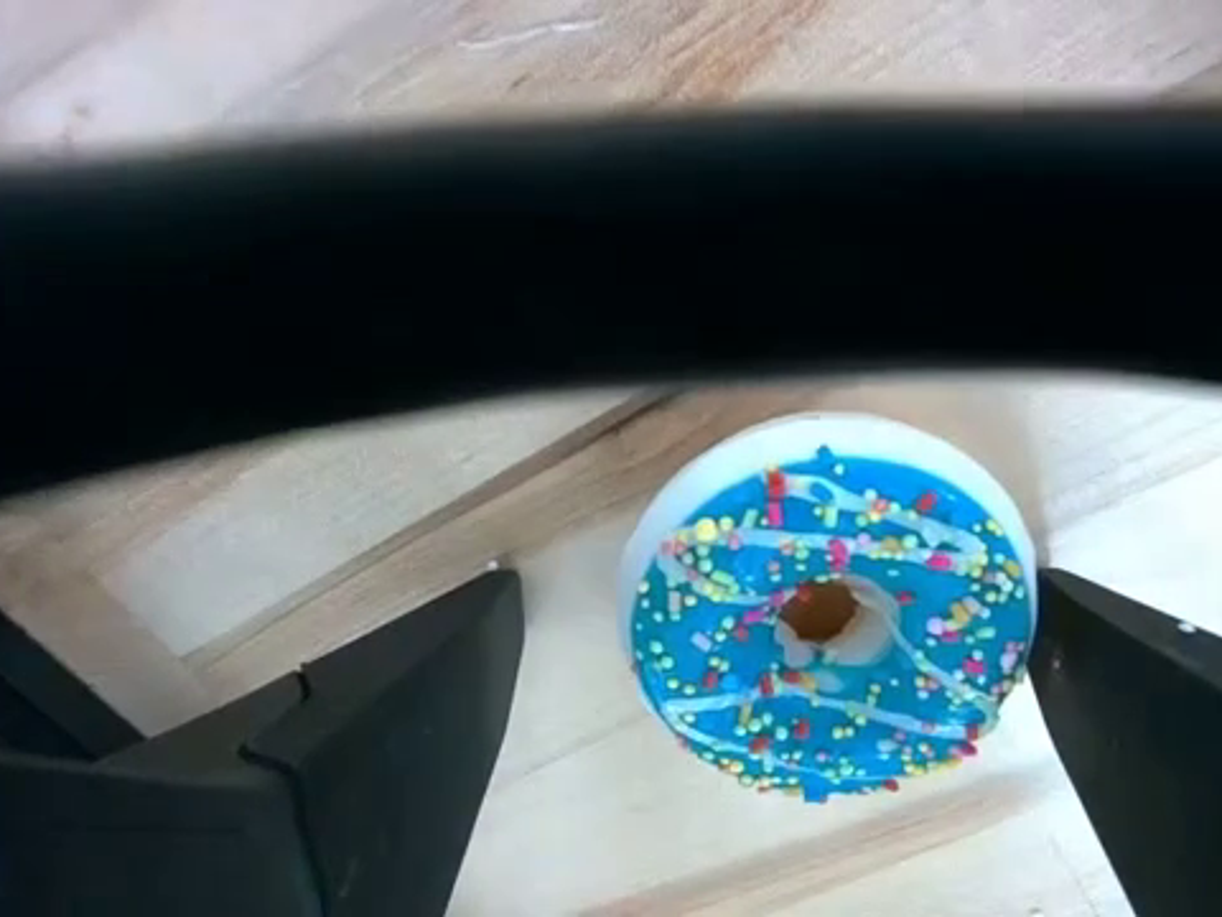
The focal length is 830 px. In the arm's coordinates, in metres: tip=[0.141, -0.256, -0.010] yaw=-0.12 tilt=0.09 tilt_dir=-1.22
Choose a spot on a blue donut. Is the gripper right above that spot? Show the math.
Blue donut: pixel (854, 711)
Where the gripper would land: (780, 611)
Error right in the image ≈ 0.009 m
Error up in the image ≈ -0.008 m
Image right, in the arm's axes = (cos(yaw), sin(yaw)) = (cos(-0.12), sin(-0.12)) = (0.993, -0.120)
Image up, in the arm's axes = (-sin(yaw), cos(yaw)) = (0.120, 0.993)
Move = error right × image right + error up × image up = 0.009 × (0.993, -0.120) + (-0.008) × (0.120, 0.993) = (0.008, -0.009) m
Target = tip + move = (0.141, -0.256) + (0.008, -0.009) = (0.149, -0.265) m
Length of the move = √(0.008² + (-0.009)²) = 0.012 m
Lined up (within 0.02 m)? 0.012 < 0.02, so yes
